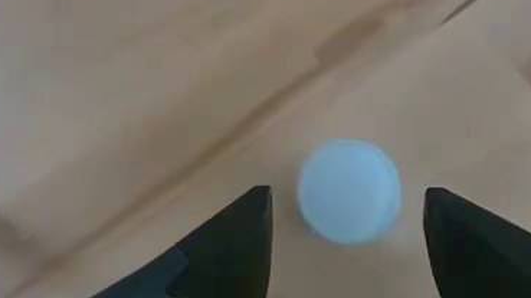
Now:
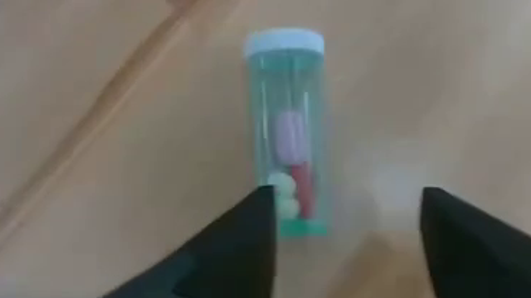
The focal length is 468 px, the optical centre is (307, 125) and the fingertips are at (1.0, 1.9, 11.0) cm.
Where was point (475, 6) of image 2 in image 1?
out of view
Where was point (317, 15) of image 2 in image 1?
[442, 97]
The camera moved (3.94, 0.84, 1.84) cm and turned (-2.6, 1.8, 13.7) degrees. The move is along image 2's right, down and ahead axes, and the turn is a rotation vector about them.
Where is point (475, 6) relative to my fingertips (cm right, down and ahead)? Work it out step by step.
In image 1: out of view, so can't triangulate
Depth by eye: about 16.7 cm
Right of the camera = (x - centre x) * depth / focal length = (475 - 307) * 16.7 / 468 = 6.0 cm
Down from the camera = (y - centre y) * depth / focal length = (6 - 125) * 16.7 / 468 = -4.2 cm
Offset = (right, down, depth) - fingertips = (6.0, -4.2, 16.7) - (1.0, 1.9, 11.0) = (5.0, -6.1, 5.7) cm
Is that point where the fingertips would close? no
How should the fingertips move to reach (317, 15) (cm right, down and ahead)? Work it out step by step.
In image 1: (442, 97)
Lens distortion: small
Corrected for the turn = (442, 97) rotated by (2.6, -1.8, -13.7) degrees = (414, 47)
Disparity in x = 414 - 317 = 97 px
Pixels from centre = 414 - 307 = 107 px
Depth = (focal length * move right - pixels from centre * move ahead) / disparity = (468 * 3.94 - 107 * 1.84) / 97 = (1843.92 - 196.88) / 97 = 1647.04 / 97 = 17.0 cm
Right of the camera = (x - centre x) * depth / focal length = (317 - 307) * 17.0 / 468 = 0.4 cm
Down from the camera = (y - centre y) * depth / focal length = (15 - 125) * 17.0 / 468 = -4.0 cm
Offset = (right, down, depth) - fingertips = (0.4, -4.0, 17.0) - (1.0, 1.9, 11.0) = (-0.6, -5.9, 6.0) cm
Is that point where the fingertips would close? no
